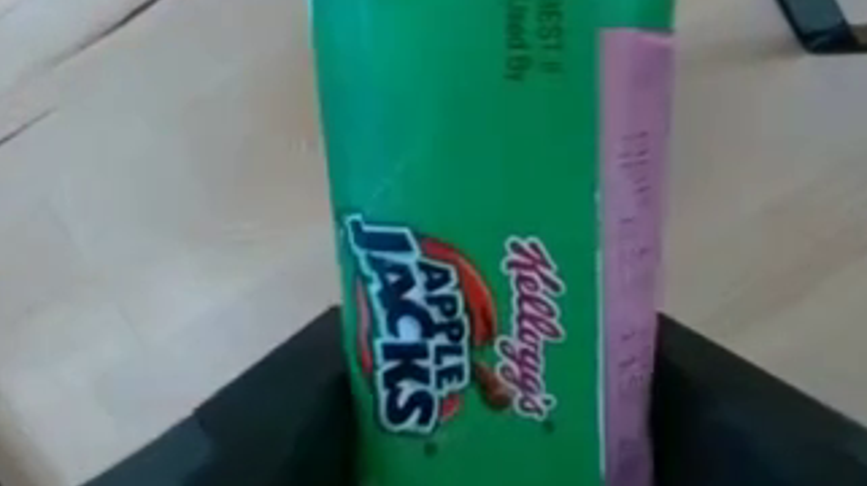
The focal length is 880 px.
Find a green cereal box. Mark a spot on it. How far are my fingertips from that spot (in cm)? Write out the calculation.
Where the fingertips would meet: at (503, 349), depth: about 11.0 cm
Green cereal box: at (490, 9), depth: about 7.3 cm
Ahead = object depth - fingertip depth = 7.3 - 11.0 = -3.7 cm
Right of the fingertips: about -0.4 cm
Down from the fingertips: about -3.5 cm
Distance = sqrt(ahead^2 + right^2 + down^2) = sqrt((-3.7)^2 + (-0.4)^2 + (-3.5)^2) = 5.1 cm
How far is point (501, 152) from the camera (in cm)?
7.5
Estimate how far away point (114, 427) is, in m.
0.216
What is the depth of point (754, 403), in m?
0.077
